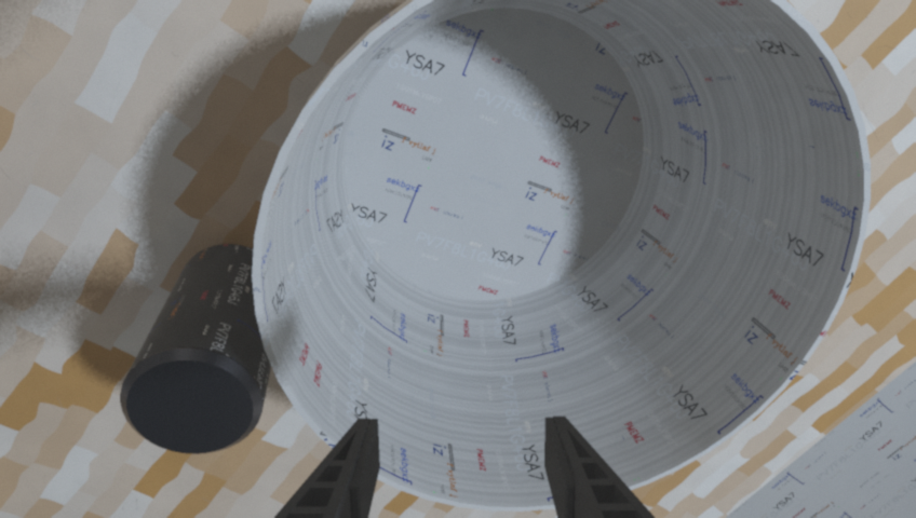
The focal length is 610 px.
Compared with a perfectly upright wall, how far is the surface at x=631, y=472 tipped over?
2 degrees
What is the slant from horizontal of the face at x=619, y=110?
0 degrees
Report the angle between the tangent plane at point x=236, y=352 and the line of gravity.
0 degrees
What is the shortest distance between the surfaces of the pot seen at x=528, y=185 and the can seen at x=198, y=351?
30 millimeters
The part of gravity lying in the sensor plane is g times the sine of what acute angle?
28 degrees
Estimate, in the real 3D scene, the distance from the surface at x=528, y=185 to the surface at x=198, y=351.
222 millimeters
